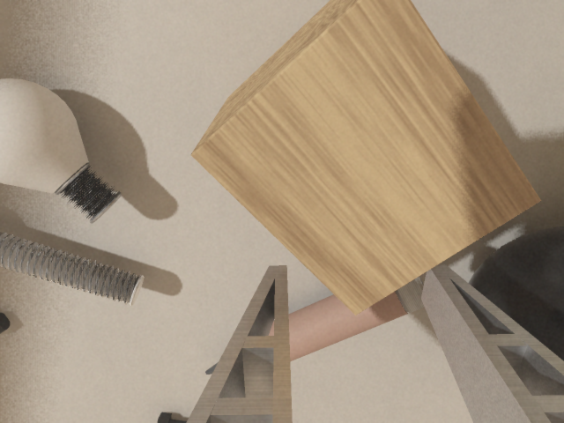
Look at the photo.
Operator: distance gripper fingertips→the block seen at x=364, y=151 (millimetres)?
Robot: 42 mm
Operator: what depth is the bulb seen at x=47, y=148 at
In millimetres, please.
Robot: 109 mm
Operator: how far to strafe and how far to raise or lower to aim at the bulb seen at x=47, y=148
In millimetres, please.
Robot: left 83 mm, up 30 mm
Operator: What is the depth gap between the gripper fingertips and the marker seen at x=341, y=322, along the approach direction only (millimetres)?
Robot: 27 mm
Operator: Give me the fingertip distance to the bolt seen at x=68, y=269. In millimetres, please.
Robot: 100 mm
